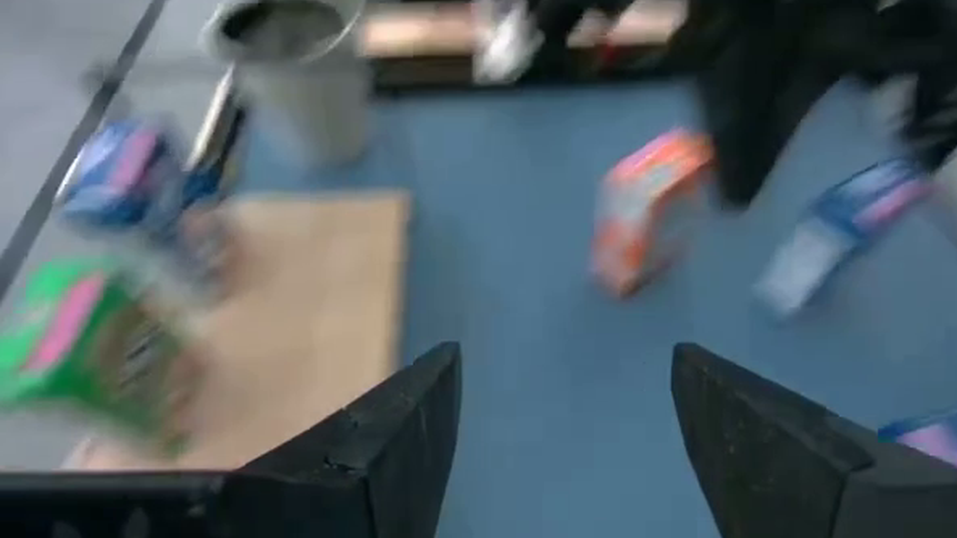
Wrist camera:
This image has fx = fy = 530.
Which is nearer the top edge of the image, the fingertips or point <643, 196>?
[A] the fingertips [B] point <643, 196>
B
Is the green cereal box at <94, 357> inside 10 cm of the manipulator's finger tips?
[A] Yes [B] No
B
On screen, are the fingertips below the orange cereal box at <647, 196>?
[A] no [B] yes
B
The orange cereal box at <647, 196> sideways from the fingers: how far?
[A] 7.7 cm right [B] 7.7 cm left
A
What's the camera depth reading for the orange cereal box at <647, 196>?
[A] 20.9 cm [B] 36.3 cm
B
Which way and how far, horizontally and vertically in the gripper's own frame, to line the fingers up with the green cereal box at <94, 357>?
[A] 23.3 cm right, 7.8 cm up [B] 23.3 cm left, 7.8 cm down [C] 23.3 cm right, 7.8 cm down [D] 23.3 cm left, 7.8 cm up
B
